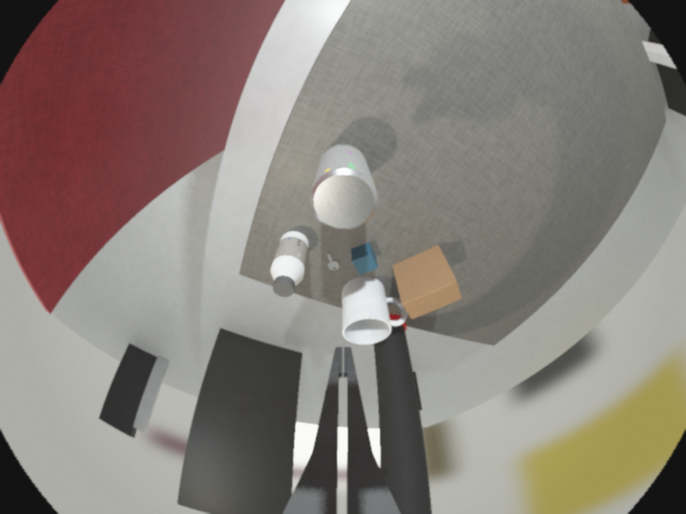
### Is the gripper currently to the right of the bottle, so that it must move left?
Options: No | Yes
Yes

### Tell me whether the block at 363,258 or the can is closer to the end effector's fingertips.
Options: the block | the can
the can

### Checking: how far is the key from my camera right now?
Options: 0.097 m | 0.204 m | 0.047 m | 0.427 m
0.427 m

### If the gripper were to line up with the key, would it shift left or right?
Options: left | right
left

